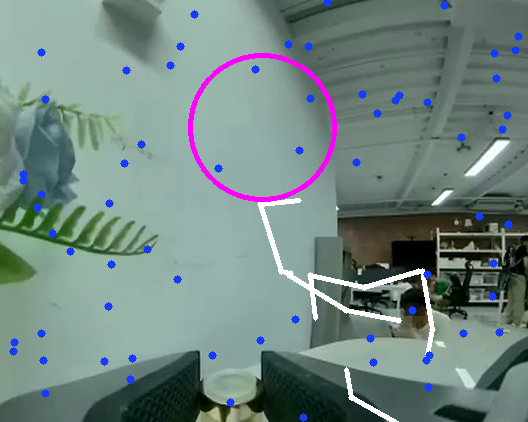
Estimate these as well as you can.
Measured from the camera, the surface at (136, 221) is 23 cm away.
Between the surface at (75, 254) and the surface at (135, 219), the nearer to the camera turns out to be the surface at (75, 254).
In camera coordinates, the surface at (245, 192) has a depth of 49 cm.
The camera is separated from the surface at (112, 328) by 17 cm.
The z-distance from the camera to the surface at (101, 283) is 17 cm.
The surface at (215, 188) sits 39 cm from the camera.
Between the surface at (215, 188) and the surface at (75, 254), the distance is 27 cm.
